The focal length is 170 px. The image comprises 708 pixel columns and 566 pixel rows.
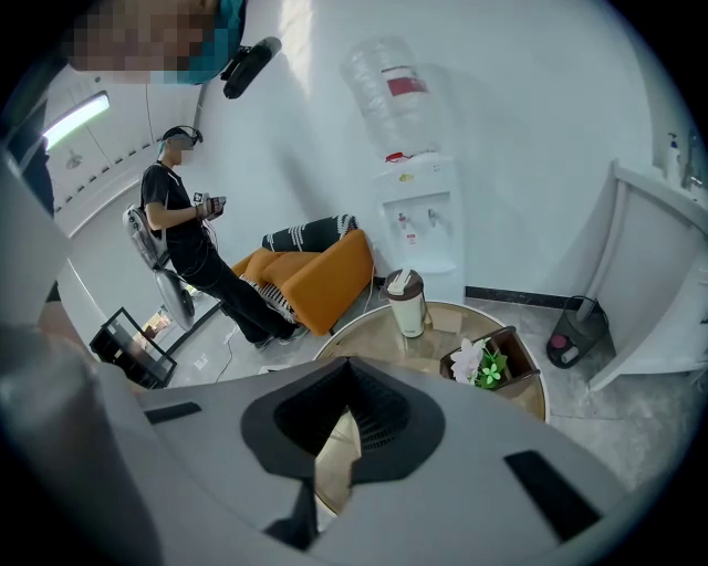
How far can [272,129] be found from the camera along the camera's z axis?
0.972 meters

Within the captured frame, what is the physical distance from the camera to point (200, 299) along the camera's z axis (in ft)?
6.939

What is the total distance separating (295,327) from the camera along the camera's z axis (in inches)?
51.91

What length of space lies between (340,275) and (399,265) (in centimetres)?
40.3

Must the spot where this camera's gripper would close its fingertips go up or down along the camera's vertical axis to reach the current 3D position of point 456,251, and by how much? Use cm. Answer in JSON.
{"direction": "up", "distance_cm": 14.9}

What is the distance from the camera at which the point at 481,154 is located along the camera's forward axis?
49.3 cm

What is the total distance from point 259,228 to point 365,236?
159.0 centimetres

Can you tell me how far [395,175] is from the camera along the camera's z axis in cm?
50.0

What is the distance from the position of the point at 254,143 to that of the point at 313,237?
106.8 cm

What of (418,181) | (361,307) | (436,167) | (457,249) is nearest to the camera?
(436,167)

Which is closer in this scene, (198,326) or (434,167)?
(434,167)

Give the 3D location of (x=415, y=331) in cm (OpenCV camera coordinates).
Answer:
(16.9, 14.2, 41.2)

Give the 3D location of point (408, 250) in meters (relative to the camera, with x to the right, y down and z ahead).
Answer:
(0.246, -0.115, 0.686)

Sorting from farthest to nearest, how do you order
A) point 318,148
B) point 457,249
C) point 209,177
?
point 209,177 → point 318,148 → point 457,249

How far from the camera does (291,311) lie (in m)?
0.918

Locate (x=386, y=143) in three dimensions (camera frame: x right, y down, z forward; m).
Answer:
(0.127, -0.480, 0.495)

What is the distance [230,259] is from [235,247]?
222mm

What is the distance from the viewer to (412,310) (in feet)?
1.159

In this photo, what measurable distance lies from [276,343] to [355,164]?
1446mm

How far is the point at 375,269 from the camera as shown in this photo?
1309 mm

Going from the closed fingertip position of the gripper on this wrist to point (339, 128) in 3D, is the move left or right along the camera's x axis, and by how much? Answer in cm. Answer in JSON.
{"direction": "left", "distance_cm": 6.2}

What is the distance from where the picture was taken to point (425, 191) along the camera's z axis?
48.2cm

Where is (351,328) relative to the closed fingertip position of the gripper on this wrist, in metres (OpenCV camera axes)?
(0.007, 0.125, 0.452)

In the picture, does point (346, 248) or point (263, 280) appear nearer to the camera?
point (346, 248)

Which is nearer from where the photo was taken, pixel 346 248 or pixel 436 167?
pixel 436 167

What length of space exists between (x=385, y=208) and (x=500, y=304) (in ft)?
3.065

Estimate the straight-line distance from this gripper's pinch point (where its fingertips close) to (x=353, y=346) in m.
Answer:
0.445
